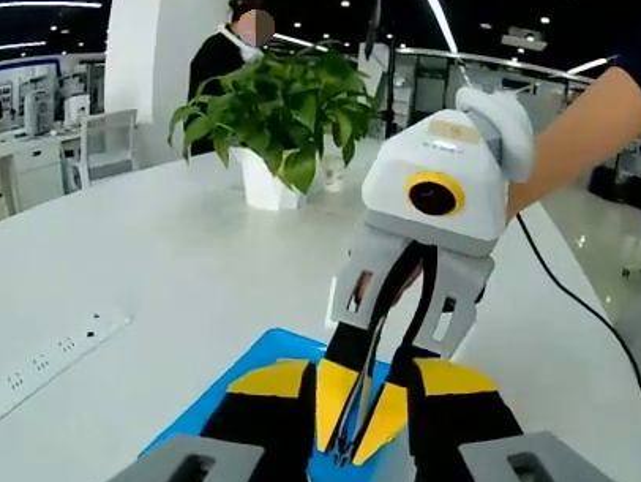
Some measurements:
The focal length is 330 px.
Of point x=561, y=75 and point x=374, y=114, the lower depth value goes to point x=374, y=114.
Of point x=485, y=338 and point x=537, y=41, the lower depth value goes to point x=485, y=338.
Of point x=340, y=158 and point x=362, y=236, the lower depth value goes to point x=362, y=236.
Point x=258, y=400 is at a depth of 8.4 cm.
The 3D distance between point x=561, y=75 and point x=258, y=400 comes to 651.4 cm.
